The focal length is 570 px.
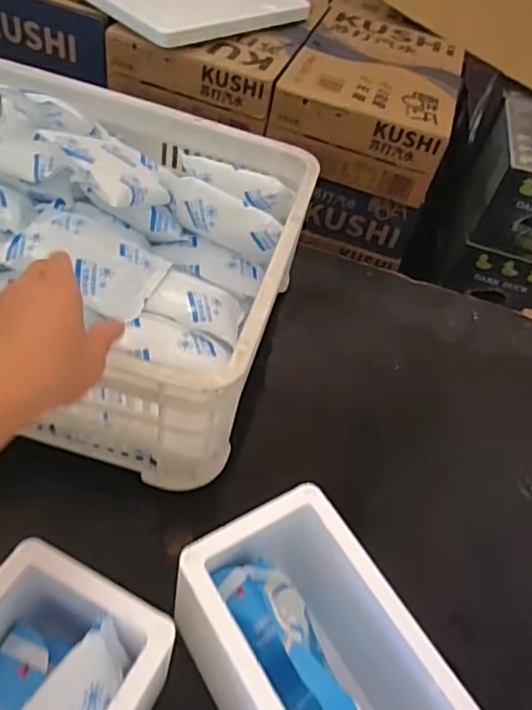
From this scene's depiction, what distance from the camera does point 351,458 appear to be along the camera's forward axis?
63.5 cm

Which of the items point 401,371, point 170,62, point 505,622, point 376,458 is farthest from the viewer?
point 170,62

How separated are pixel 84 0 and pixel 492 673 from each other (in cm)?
103.1

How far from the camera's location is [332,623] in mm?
490

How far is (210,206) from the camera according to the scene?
2.105 feet

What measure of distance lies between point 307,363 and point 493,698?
1.275 feet

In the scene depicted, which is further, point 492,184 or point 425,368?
point 492,184

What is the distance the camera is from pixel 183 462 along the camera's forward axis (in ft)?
1.87

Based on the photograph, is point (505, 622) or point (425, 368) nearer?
point (505, 622)

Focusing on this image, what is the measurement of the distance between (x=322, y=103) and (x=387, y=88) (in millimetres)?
131

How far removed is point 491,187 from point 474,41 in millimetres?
307

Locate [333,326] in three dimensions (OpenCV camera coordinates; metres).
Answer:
(0.091, -0.038, 0.767)

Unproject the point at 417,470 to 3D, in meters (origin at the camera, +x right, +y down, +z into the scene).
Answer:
(0.171, 0.130, 0.644)

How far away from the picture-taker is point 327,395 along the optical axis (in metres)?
0.68

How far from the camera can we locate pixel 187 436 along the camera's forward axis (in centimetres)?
52.0

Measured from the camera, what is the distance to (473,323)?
82.3 cm

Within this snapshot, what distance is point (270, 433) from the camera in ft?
2.11

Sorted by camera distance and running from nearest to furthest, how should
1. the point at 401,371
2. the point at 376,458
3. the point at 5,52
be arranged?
the point at 376,458, the point at 401,371, the point at 5,52

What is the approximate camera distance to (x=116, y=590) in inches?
15.18

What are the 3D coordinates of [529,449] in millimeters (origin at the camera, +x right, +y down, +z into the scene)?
(319, 115, 689)

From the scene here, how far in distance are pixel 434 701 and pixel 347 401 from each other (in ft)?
1.14

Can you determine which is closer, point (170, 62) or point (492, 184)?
point (170, 62)

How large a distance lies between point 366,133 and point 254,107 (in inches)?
6.77
